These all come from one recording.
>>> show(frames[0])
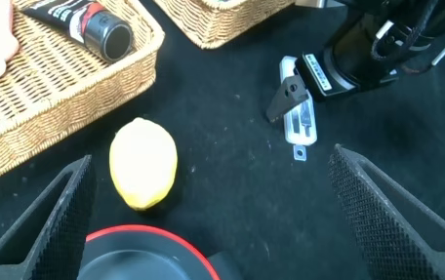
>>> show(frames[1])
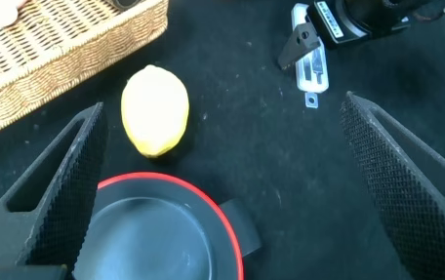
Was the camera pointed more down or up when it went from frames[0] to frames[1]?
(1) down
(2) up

(1)

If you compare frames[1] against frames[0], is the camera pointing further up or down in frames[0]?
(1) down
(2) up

(2)

